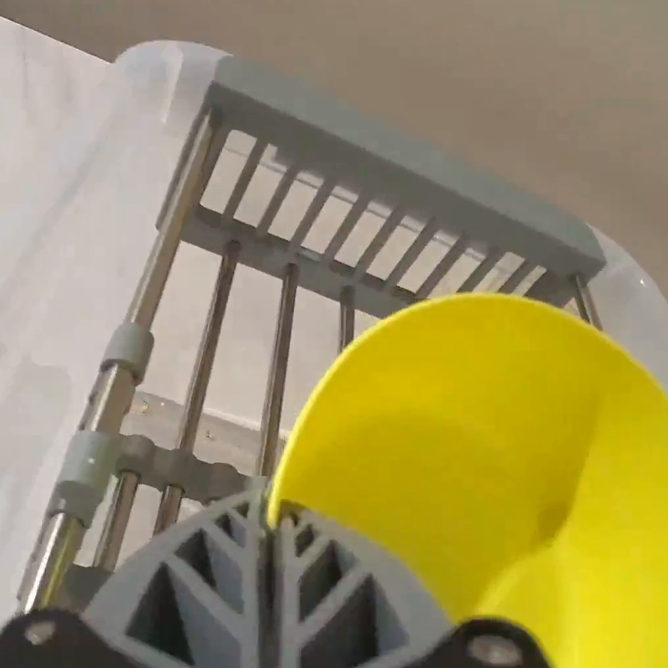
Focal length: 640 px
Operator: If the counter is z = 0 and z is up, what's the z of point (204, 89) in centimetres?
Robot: It's 22.4cm up.
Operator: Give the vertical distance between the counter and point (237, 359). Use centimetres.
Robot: It's 0.0cm up.
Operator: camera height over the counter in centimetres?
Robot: It's 36.1cm up.
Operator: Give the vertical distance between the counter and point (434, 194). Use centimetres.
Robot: It's 22.4cm up.
